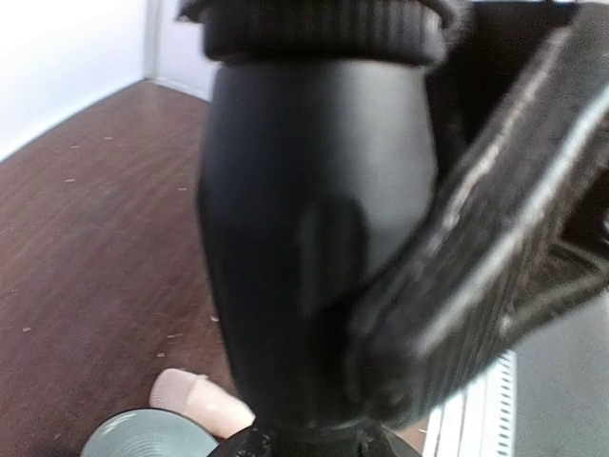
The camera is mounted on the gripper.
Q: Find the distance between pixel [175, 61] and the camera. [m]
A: about 0.614 meters
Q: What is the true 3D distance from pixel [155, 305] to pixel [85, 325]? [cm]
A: about 7.9 centimeters
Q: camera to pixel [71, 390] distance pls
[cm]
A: about 21.0 centimeters
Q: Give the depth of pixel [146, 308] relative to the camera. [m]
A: about 0.288 meters
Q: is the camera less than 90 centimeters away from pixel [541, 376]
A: yep
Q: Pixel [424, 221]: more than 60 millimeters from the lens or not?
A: nope
